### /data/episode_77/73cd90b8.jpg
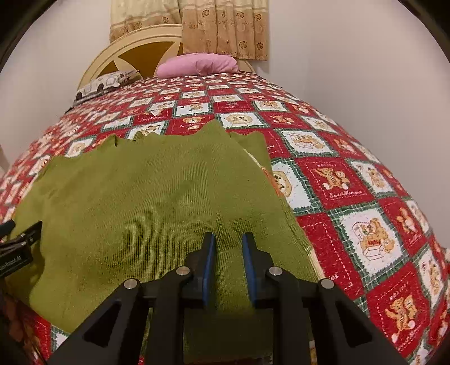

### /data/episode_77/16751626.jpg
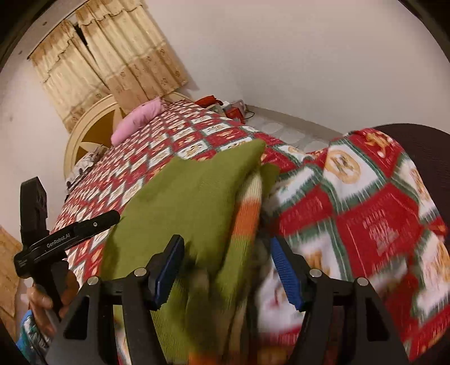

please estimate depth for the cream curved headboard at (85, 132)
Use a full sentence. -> The cream curved headboard at (85, 132) has a depth from the camera of 145.4 centimetres.
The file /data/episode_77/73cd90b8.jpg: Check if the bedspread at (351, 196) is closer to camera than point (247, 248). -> Nope
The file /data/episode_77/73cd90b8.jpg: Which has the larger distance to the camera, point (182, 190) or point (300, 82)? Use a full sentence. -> Between point (300, 82) and point (182, 190), the one that lies farther from the camera is point (300, 82).
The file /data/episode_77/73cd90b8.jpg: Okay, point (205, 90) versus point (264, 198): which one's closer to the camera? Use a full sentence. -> Between point (205, 90) and point (264, 198), the one more in the foreground is point (264, 198).
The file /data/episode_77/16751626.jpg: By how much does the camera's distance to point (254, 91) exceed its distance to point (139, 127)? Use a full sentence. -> The depth of point (254, 91) exceeds that of point (139, 127) by 32.7 centimetres.
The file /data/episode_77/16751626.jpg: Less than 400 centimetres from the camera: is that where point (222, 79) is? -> Yep
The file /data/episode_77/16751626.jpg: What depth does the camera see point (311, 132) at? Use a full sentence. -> Point (311, 132) appears at a camera distance of 132.3 centimetres.
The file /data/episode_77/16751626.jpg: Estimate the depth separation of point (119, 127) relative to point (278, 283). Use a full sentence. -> With point (278, 283) set to zero depth, point (119, 127) sits at 118.0 centimetres.
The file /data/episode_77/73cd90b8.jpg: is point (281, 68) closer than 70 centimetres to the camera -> Nope
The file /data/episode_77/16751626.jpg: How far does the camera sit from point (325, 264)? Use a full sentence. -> Point (325, 264) is at a depth of 13.0 centimetres.
